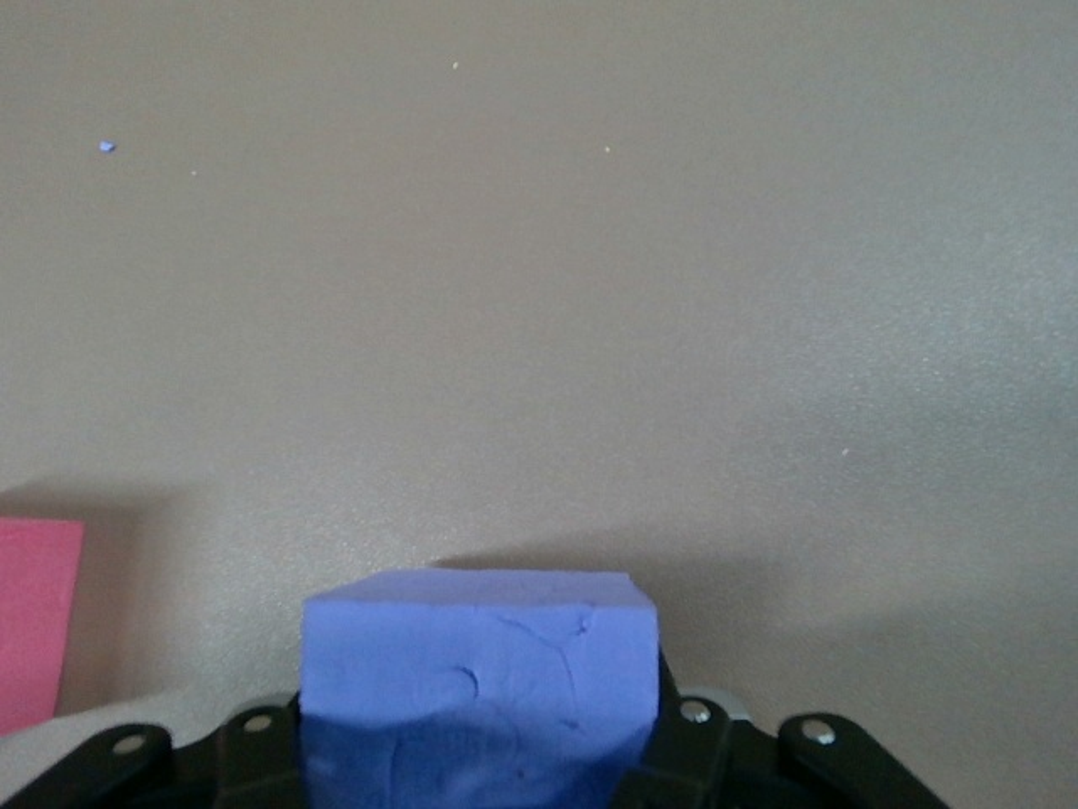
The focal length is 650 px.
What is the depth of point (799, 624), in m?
0.159
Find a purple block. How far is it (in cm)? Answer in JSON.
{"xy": [462, 690], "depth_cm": 10.4}
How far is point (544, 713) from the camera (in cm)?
10.3
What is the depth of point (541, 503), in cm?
17.6
